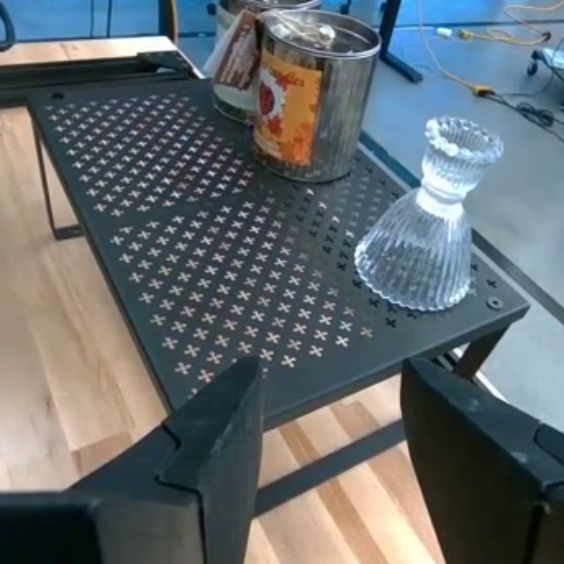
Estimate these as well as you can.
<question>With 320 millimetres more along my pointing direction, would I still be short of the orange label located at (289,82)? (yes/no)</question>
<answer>no</answer>
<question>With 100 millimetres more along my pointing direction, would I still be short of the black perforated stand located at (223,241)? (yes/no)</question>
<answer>yes</answer>
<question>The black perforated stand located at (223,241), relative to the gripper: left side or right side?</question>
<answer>left</answer>
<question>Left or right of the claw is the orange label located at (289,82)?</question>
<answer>left</answer>
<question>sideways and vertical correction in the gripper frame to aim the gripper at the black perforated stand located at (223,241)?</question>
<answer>left 50 millimetres / down 29 millimetres</answer>
